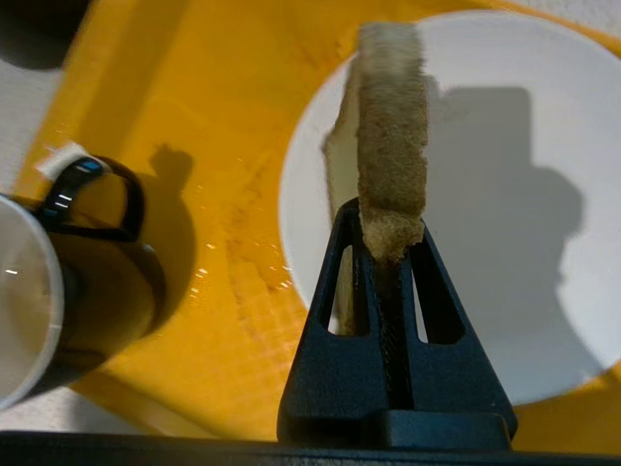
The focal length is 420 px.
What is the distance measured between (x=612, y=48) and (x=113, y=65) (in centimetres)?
26.6

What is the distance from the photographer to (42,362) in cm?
15.9

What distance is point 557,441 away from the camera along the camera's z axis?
0.206 metres

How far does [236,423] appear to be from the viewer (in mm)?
240

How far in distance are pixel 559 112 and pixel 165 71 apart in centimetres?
22.3

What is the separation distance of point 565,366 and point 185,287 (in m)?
0.206

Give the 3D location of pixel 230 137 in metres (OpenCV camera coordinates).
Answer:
(-0.046, -0.056, 0.248)

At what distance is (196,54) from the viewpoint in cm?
25.3

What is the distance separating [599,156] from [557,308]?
7.7cm

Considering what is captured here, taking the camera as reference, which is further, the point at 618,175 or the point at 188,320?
the point at 188,320

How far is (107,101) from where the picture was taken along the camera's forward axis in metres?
0.249

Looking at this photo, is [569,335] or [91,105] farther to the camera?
[91,105]

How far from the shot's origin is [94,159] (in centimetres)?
18.6

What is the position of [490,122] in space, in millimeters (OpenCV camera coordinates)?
(93, -57, 209)

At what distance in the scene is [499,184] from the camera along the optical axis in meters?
0.207

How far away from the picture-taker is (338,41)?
236mm

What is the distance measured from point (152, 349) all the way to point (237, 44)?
0.613ft

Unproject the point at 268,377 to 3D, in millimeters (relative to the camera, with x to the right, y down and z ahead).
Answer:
(-23, 82, 238)

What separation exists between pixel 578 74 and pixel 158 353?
0.895 ft

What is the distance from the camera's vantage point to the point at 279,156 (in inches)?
9.50
